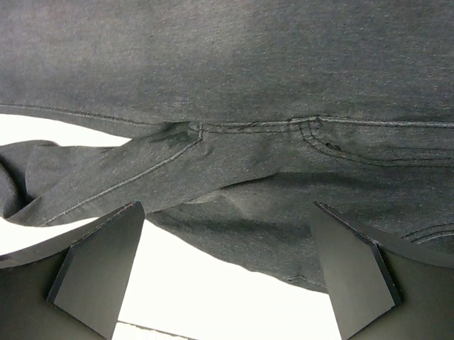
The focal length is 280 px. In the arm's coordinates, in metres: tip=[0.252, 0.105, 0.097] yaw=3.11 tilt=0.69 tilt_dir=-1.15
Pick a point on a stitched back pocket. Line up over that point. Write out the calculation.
Stitched back pocket: pixel (369, 142)
Spot straight below the gripper: (264, 167)
Error right in the image: about 0.078 m
Error up in the image: about 0.025 m
Image right, in the arm's axes = (cos(yaw), sin(yaw)) = (cos(3.11), sin(3.11)) = (-1.000, 0.032)
Image up, in the arm's axes = (-sin(yaw), cos(yaw)) = (-0.032, -1.000)
Move = error right * image right + error up * image up = 0.078 * (-1.000, 0.032) + 0.025 * (-0.032, -1.000) = (-0.079, -0.023) m
Target = tip + move = (0.252, 0.105) + (-0.079, -0.023) = (0.173, 0.082) m
Length of the move = sqrt((-0.079)^2 + (-0.023)^2) = 0.082 m
Lined up already (within 0.02 m)? 0.082 >= 0.02, so no
